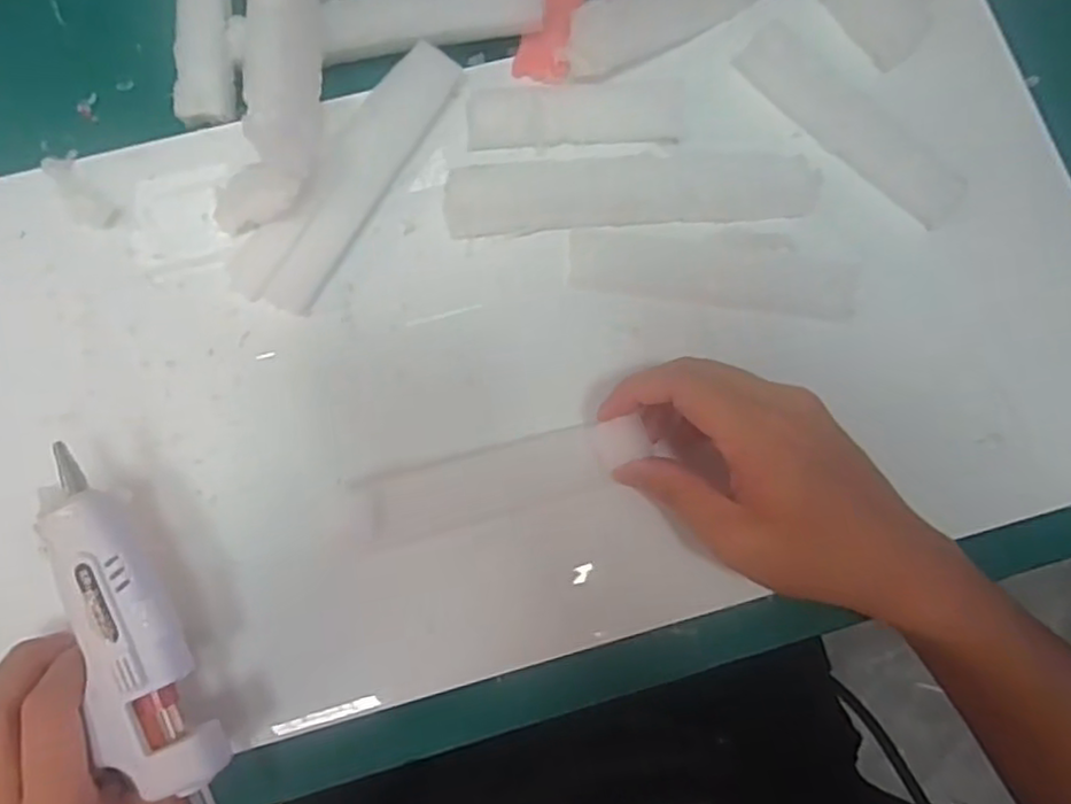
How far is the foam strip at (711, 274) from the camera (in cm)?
37.3
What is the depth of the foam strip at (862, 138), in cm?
37.6
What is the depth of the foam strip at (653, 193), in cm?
37.3
